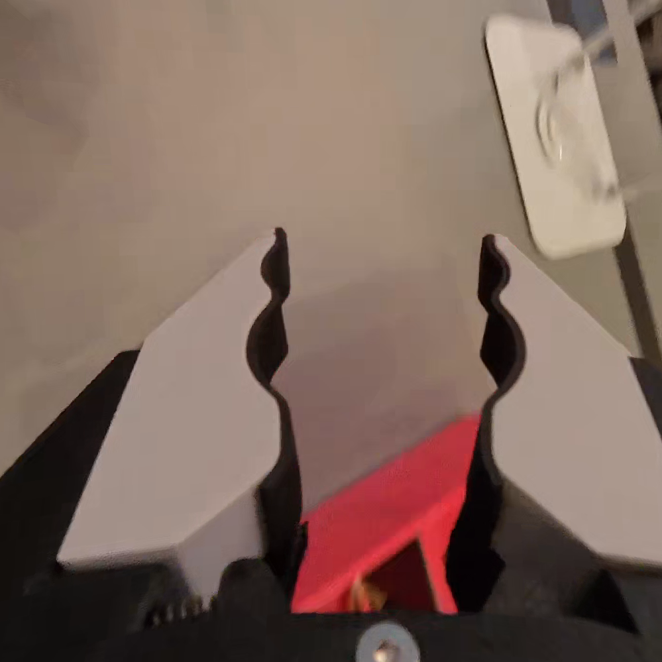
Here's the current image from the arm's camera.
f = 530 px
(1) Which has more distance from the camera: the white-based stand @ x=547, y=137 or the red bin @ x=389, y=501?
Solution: the white-based stand
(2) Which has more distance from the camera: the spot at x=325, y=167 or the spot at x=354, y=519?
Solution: the spot at x=325, y=167
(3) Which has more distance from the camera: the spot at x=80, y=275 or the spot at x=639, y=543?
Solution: the spot at x=80, y=275
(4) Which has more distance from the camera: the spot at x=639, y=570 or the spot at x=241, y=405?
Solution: the spot at x=241, y=405
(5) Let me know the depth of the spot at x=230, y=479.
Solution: about 2.9 inches
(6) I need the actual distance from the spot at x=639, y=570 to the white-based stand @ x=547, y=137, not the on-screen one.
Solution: about 19.8 inches
